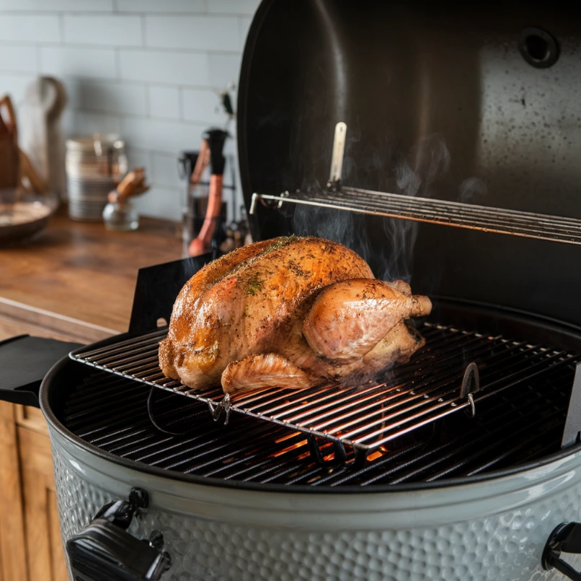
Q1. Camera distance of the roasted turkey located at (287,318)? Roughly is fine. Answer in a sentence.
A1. The picture puts the roasted turkey located at (287,318) at a depth of 1.4 m.

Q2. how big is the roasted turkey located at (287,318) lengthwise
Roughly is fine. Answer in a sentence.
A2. The real-world length of the roasted turkey located at (287,318) comes to approximately 0.3 m.

